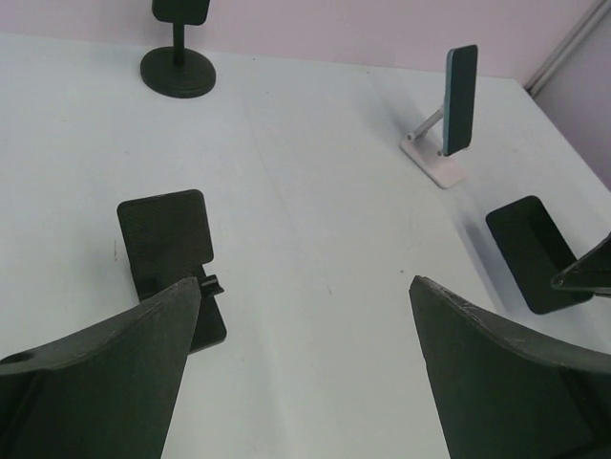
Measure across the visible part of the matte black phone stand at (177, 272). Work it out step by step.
Real span: about 5.6 cm
Edge pixels: (135, 281), (202, 267)
Apparent span = sqrt((202 - 135)^2 + (281 - 267)^2) = 68 px
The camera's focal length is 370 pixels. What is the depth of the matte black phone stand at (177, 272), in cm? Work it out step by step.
Distance from the camera = focal length * real span / apparent span = 370 * 5.6 / 68 = 30.5 cm
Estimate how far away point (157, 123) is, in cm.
51.8
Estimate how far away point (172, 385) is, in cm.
11.9
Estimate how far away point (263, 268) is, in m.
0.437
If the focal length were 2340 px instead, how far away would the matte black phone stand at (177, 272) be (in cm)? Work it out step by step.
Distance from the camera = focal length * real span / apparent span = 2340 * 5.6 / 68 = 192.7 cm
